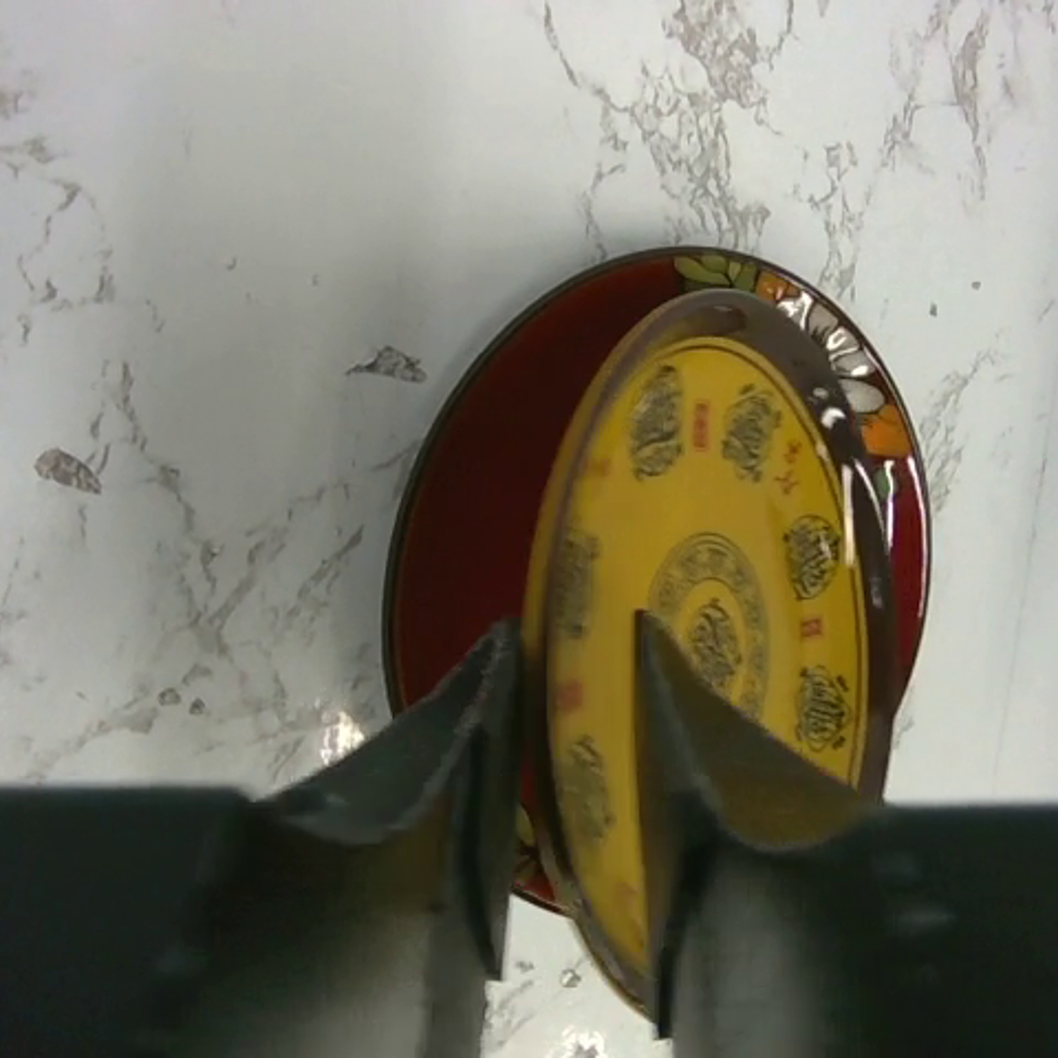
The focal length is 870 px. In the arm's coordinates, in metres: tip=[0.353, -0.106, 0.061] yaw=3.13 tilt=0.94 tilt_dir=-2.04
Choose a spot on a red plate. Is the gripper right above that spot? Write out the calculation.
Red plate: pixel (446, 530)
Going straight down, the gripper lands at: (562, 635)
Error right in the image ≈ -0.012 m
Error up in the image ≈ 0.018 m
Image right, in the arm's axes = (cos(yaw), sin(yaw)) = (cos(3.13), sin(3.13)) = (-1.000, 0.012)
Image up, in the arm's axes = (-sin(yaw), cos(yaw)) = (-0.012, -1.000)
Move = error right · image right + error up · image up = -0.012 · (-1.000, 0.012) + 0.018 · (-0.012, -1.000) = (0.012, -0.018) m
Goal = tip + move = (0.353, -0.106) + (0.012, -0.018) = (0.365, -0.124) m
Distance to move = √(0.012² + (-0.018)²) = 0.022 m
Lined up (within 0.02 m)? 0.022 ≥ 0.02, so no
